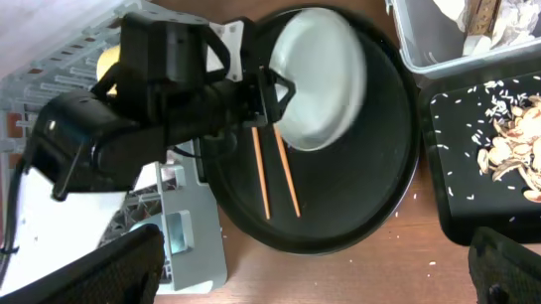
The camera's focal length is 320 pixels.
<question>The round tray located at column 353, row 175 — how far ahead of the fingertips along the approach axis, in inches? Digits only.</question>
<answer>11.9</answer>
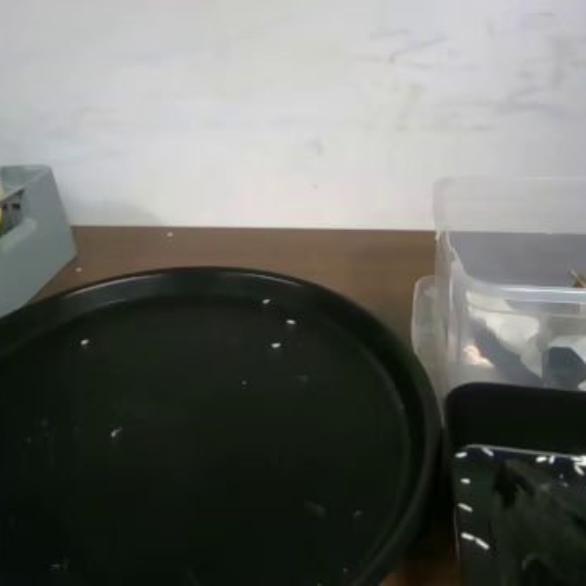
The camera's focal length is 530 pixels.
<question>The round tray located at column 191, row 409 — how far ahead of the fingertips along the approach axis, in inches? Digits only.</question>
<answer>8.7</answer>
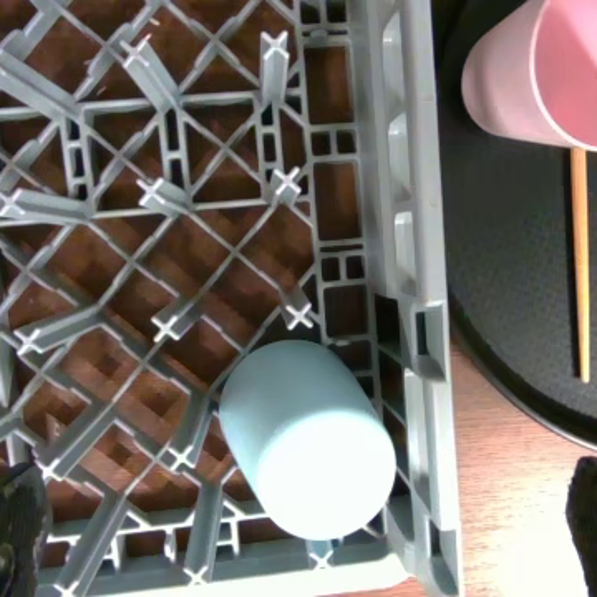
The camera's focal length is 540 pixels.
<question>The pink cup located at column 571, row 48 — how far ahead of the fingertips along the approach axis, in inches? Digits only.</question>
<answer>8.0</answer>
